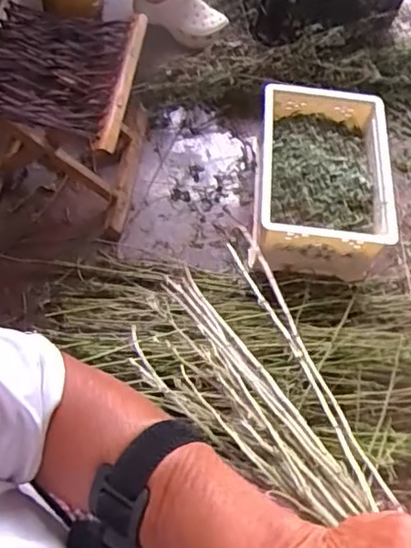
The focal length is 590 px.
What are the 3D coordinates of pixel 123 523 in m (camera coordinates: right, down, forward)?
(-0.044, 0.134, 0.325)

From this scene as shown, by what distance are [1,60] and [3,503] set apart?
849 mm

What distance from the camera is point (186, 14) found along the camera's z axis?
4.746 ft

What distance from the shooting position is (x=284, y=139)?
120.2 centimetres

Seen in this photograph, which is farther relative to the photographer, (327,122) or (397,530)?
(327,122)

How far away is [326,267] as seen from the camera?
117.5cm

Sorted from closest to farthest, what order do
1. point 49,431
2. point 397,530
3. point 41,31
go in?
point 397,530 → point 49,431 → point 41,31

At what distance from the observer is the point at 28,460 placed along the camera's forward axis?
35.0 cm

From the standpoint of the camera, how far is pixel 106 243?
115.9cm

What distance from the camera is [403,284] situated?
3.878 ft

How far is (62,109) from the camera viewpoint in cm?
95.3

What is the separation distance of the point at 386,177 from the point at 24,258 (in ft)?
2.348

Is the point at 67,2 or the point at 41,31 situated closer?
the point at 41,31

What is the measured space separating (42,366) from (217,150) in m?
1.048

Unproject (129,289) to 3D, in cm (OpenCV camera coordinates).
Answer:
(-14.1, 2.9, 108.6)

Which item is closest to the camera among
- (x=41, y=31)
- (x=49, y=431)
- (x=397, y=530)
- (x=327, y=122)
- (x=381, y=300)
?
(x=397, y=530)

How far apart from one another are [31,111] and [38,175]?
330mm

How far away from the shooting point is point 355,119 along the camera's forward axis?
1261mm

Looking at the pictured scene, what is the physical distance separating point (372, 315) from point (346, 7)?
0.717 metres

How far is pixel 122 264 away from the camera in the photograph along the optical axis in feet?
3.767

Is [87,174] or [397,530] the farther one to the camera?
[87,174]

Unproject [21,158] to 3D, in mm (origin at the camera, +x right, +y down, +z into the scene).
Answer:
(-369, -232, 1153)

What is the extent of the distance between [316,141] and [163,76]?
1.337 ft
